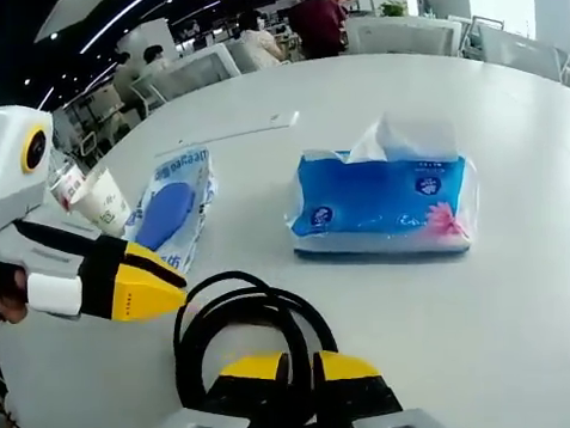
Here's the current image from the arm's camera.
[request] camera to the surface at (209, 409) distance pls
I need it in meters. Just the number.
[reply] 0.058
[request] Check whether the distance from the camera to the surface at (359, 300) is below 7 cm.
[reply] nope
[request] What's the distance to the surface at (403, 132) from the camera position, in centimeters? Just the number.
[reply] 16.6
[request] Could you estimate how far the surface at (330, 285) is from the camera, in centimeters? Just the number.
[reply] 18.7
